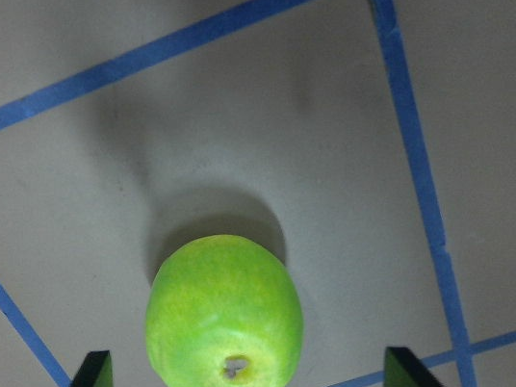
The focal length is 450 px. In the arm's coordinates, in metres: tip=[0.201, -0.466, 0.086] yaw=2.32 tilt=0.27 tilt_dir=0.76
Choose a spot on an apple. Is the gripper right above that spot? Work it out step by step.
Apple: at (223, 312)
Spot straight below the gripper: (239, 300)
Error right in the picture ≈ -0.007 m
Error up in the picture ≈ -0.004 m
Picture right, in the arm's axes = (cos(yaw), sin(yaw)) = (cos(2.32), sin(2.32)) = (-0.681, 0.732)
Picture up, in the arm's axes = (-sin(yaw), cos(yaw)) = (-0.732, -0.681)
Move = error right × picture right + error up × picture up = -0.007 × (-0.681, 0.732) + (-0.004) × (-0.732, -0.681) = (0.008, -0.002) m
Goal = tip + move = (0.201, -0.466) + (0.008, -0.002) = (0.209, -0.468) m
Distance to move = √(0.008² + (-0.002)²) = 0.008 m
Lined up (within 0.02 m)? 0.008 < 0.02, so yes
